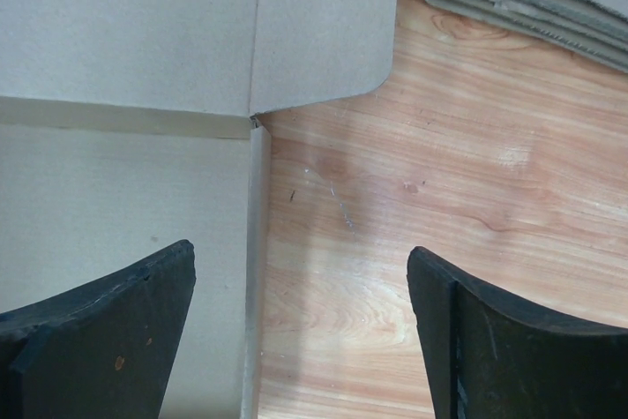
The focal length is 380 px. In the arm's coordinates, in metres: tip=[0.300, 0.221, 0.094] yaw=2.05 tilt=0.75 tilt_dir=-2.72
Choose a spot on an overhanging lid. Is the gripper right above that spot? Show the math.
Overhanging lid: pixel (224, 55)
Spot straight below the gripper: (300, 218)
Gap right in the image ≈ -0.030 m
Gap up in the image ≈ 0.080 m
Image right, in the arm's axes = (cos(yaw), sin(yaw)) = (cos(2.05), sin(2.05)) = (-0.461, 0.887)
Image up, in the arm's axes = (-sin(yaw), cos(yaw)) = (-0.887, -0.461)
Move = gap right × image right + gap up × image up = -0.030 × (-0.461, 0.887) + 0.080 × (-0.887, -0.461) = (-0.057, -0.063) m
Goal = tip + move = (0.300, 0.221) + (-0.057, -0.063) = (0.243, 0.158) m
Distance to move = √((-0.057)² + (-0.063)²) = 0.085 m
Lined up (within 0.02 m)? 0.085 ≥ 0.02, so no
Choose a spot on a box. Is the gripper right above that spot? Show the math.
Box: pixel (109, 90)
Spot straight below the gripper: (300, 218)
Gap right in the image ≈ -0.078 m
Gap up in the image ≈ 0.065 m
Image right, in the arm's axes = (cos(yaw), sin(yaw)) = (cos(2.05), sin(2.05)) = (-0.461, 0.887)
Image up, in the arm's axes = (-sin(yaw), cos(yaw)) = (-0.887, -0.461)
Move = gap right × image right + gap up × image up = -0.078 × (-0.461, 0.887) + 0.065 × (-0.887, -0.461) = (-0.022, -0.099) m
Goal = tip + move = (0.300, 0.221) + (-0.022, -0.099) = (0.278, 0.122) m
Distance to move = √((-0.022)² + (-0.099)²) = 0.101 m
Lined up (within 0.02 m)? 0.101 ≥ 0.02, so no
